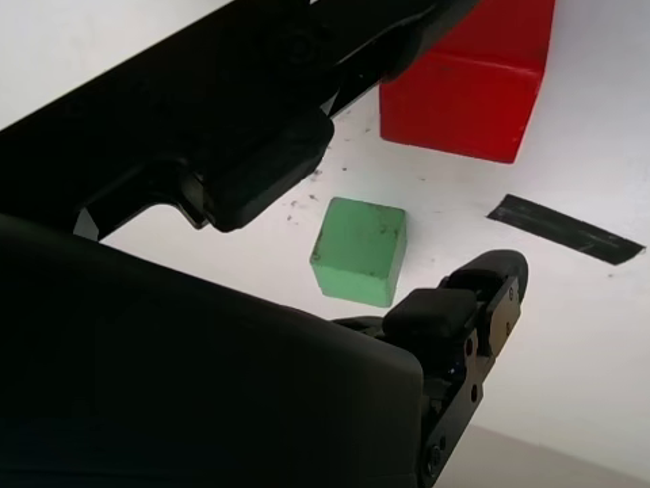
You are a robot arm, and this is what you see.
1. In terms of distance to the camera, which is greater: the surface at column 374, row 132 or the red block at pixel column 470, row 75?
surface at column 374, row 132
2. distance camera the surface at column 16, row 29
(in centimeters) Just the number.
28.8
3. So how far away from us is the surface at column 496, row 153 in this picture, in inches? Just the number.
7.1
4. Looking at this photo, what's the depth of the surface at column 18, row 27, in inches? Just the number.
11.3
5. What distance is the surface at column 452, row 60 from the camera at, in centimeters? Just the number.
15.3
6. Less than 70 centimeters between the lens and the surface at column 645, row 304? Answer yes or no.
yes
